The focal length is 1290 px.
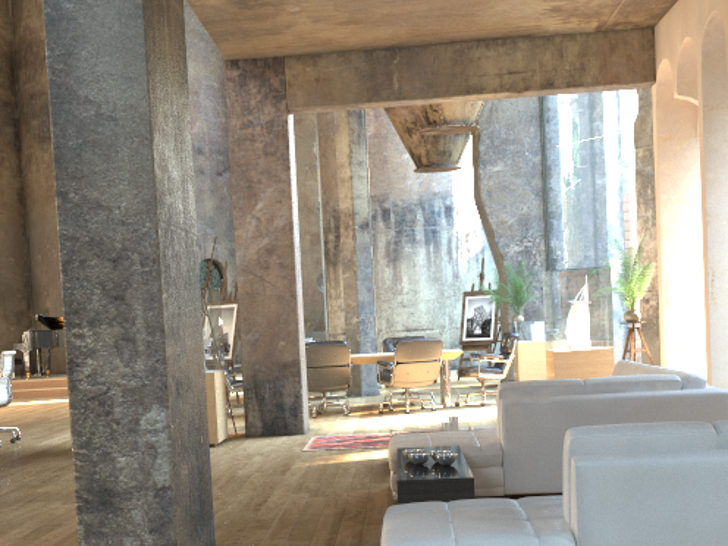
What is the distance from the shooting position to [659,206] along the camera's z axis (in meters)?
13.3

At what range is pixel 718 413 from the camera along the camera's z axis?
25.6 feet

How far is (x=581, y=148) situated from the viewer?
46023 mm

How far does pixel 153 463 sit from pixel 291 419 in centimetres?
770

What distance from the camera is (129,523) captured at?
5553 mm

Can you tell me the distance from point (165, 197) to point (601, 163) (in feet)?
76.7

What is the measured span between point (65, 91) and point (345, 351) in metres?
9.95

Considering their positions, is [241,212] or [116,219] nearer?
[116,219]

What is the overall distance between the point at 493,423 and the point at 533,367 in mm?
4241

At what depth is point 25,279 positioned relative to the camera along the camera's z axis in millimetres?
28575

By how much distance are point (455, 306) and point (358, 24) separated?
15.2m

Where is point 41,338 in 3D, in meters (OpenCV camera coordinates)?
(-6.38, 1.28, 25.19)

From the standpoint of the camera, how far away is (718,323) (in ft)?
37.0

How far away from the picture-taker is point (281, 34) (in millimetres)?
12365

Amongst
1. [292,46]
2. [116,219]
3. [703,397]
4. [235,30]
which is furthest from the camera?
[292,46]

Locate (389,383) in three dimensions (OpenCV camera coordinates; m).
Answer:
(0.30, 1.33, 15.42)

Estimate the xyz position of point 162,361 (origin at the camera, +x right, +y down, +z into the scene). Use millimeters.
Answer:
(-880, 386, 5574)

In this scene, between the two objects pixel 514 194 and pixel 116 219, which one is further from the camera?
pixel 514 194

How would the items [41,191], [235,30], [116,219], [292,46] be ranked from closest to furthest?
[116,219] < [235,30] < [292,46] < [41,191]

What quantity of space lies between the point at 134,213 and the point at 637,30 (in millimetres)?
8761

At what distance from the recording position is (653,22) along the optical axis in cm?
1305

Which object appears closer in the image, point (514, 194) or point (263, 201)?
point (263, 201)

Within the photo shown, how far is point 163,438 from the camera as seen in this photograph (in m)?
5.56
